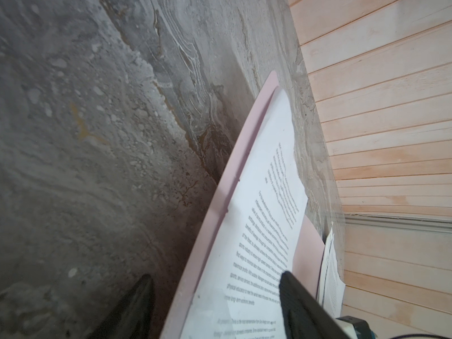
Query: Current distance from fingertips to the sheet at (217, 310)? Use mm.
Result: 42 millimetres
